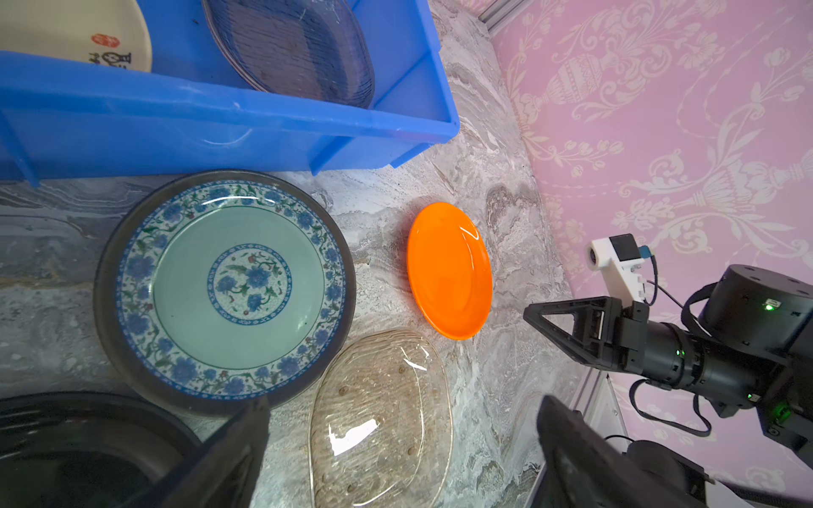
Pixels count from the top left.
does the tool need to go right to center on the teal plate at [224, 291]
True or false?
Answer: false
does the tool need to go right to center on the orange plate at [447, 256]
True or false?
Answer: true
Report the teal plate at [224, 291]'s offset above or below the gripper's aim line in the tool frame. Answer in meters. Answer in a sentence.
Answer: You'd move 0.021 meters down.
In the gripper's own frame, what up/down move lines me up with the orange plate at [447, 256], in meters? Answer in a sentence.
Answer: You'd move 0.078 meters down.
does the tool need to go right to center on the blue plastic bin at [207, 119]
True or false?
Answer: false
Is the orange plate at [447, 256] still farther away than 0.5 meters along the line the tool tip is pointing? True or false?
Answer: false
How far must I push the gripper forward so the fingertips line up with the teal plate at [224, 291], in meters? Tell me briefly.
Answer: Around 0.095 meters to go.
